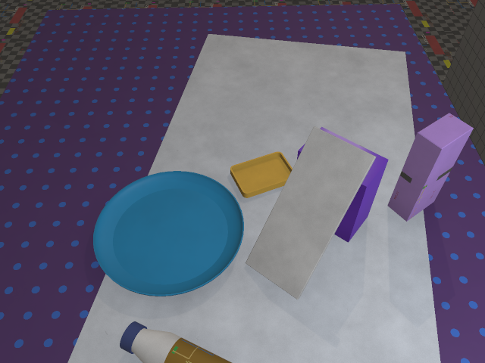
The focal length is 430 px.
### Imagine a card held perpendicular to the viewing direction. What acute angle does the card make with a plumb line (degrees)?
49

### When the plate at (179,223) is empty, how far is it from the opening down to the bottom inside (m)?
0.014

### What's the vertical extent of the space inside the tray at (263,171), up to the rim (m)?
0.008

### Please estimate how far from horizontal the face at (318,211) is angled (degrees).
47

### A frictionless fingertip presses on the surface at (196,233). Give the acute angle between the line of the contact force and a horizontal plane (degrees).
90

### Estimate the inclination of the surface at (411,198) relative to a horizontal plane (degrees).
90

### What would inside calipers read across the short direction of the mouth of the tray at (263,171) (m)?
0.053

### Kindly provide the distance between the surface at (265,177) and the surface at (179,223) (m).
0.143

